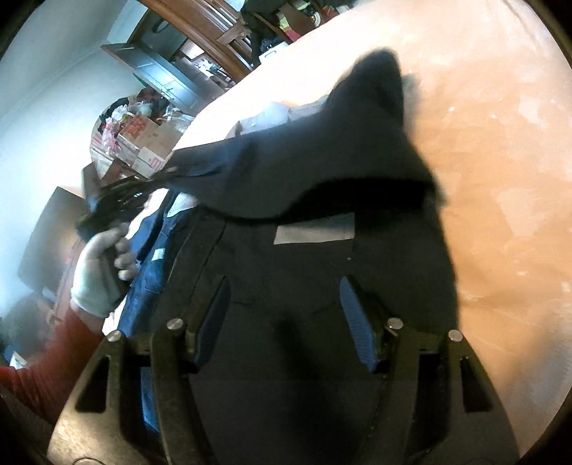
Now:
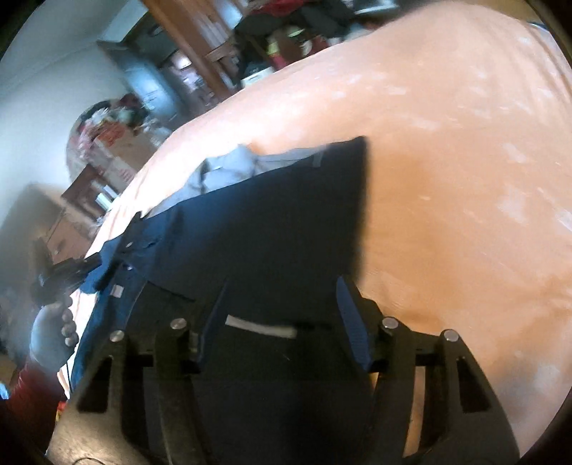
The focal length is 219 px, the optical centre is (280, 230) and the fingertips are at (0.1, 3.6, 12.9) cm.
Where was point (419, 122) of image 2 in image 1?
[434, 59]
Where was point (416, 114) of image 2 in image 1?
[431, 54]
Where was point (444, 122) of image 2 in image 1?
[456, 57]
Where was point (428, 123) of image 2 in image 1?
[441, 59]
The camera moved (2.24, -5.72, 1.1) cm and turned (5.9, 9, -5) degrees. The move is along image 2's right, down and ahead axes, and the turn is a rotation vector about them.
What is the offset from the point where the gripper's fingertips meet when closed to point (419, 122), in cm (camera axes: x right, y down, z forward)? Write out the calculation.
Same point in image 1: (434, 59)
Lens distortion: too large to triangulate
Depth ≈ 20.3 cm
Right of the camera ≈ 16.8 cm
Down from the camera ≈ -13.1 cm
Offset = (right, down, depth) - fingertips = (16.8, -13.1, 20.3) - (0.1, 3.6, 12.9) = (16.7, -16.7, 7.4) cm
Between the fingers? no
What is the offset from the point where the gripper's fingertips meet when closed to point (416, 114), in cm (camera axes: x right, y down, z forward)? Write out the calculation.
Same point in image 1: (431, 54)
Lens distortion: too large to triangulate
Depth ≈ 21.1 cm
Right of the camera ≈ 17.3 cm
Down from the camera ≈ -14.7 cm
Offset = (right, down, depth) - fingertips = (17.3, -14.7, 21.1) - (0.1, 3.6, 12.9) = (17.2, -18.3, 8.2) cm
Between the fingers? no
